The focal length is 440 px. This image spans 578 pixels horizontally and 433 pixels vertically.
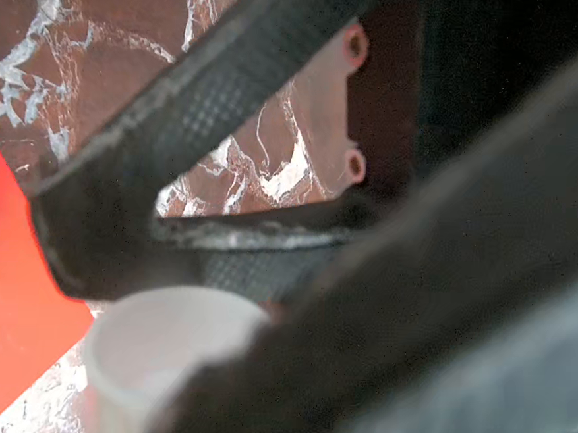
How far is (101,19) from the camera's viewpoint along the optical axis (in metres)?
0.196

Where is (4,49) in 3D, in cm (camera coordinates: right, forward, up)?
(-10.9, 15.5, 6.1)

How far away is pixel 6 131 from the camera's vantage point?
5.99 inches

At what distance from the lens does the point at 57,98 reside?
0.172 meters

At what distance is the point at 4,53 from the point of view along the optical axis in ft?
0.509

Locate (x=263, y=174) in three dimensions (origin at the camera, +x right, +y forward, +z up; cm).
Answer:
(-2.0, 29.1, 2.5)

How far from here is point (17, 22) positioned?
161 mm

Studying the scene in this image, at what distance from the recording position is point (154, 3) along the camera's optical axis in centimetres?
22.5

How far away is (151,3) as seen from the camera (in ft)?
0.732

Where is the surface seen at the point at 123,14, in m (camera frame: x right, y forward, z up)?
(-0.080, 0.208, 0.091)

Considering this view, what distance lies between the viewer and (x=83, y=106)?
182 millimetres

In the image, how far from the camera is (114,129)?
54 millimetres
